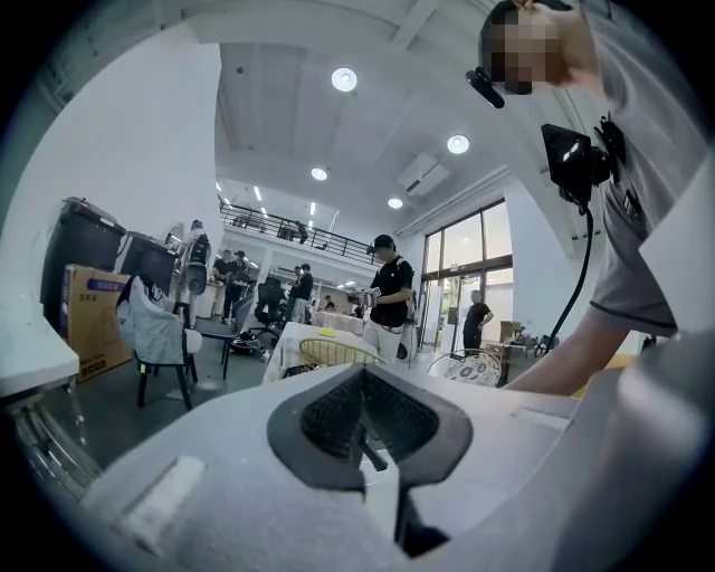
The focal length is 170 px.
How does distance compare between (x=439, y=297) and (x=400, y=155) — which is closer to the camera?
(x=400, y=155)

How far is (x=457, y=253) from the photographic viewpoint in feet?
15.862

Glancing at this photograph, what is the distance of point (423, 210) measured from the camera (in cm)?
577.6

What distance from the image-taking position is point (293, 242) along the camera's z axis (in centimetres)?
550.7

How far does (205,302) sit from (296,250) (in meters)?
3.404

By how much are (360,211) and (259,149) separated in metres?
4.567

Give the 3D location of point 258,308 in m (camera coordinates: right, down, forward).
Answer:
(-1.832, 0.486, 2.800)

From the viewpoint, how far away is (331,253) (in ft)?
19.712

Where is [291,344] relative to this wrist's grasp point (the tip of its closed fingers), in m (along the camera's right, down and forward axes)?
(-0.403, 0.309, 0.799)

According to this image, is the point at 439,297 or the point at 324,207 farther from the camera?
the point at 324,207

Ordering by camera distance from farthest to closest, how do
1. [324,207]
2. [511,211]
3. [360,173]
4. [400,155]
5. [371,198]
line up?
1. [324,207]
2. [371,198]
3. [360,173]
4. [400,155]
5. [511,211]

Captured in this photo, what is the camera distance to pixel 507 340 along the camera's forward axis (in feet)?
7.554

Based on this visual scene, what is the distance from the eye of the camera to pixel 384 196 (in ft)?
19.209

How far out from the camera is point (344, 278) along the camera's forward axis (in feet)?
21.552

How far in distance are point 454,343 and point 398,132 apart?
6.027 m

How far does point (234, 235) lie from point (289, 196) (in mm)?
3067

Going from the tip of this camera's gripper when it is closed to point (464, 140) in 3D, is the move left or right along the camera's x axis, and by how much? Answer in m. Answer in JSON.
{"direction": "right", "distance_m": 2.320}

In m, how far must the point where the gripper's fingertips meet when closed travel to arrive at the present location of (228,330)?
1.809

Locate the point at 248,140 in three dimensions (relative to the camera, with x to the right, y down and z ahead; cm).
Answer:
(-375.4, -484.1, 409.6)

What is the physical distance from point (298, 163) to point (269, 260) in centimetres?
358.6

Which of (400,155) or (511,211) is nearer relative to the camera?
(511,211)

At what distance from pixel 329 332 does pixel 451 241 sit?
212.60 inches

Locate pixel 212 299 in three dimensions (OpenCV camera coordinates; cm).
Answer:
(-308.4, 37.3, 290.3)

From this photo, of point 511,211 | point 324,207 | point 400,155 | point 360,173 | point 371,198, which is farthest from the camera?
point 324,207

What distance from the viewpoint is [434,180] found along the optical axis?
4.320m

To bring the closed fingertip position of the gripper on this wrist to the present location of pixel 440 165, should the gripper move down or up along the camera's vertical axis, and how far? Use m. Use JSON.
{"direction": "up", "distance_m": 3.239}

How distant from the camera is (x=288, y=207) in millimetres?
7406
